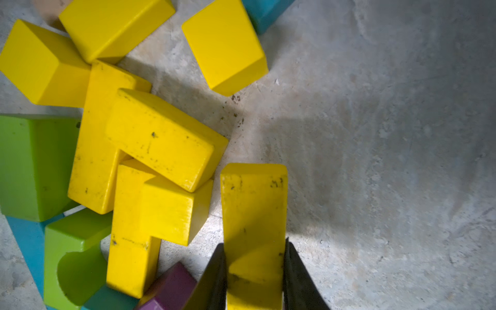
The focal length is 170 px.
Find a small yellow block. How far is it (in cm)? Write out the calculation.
Pixel: (219, 32)
Opposite edges: (196, 59), (255, 33)
Span in the image = √((255 − 196)² + (59 − 33)²) = 64 px
Real span ≈ 3.1 cm
Distance from the camera = focal length × real span ÷ span in the image = 170 × 3.1 ÷ 64 = 8.2 cm
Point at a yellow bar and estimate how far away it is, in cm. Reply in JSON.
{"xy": [99, 157], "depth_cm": 11.4}
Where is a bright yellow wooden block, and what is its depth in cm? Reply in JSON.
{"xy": [50, 76], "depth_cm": 9.5}
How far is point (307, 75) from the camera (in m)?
0.11
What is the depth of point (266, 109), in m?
0.11
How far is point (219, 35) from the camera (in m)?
0.08
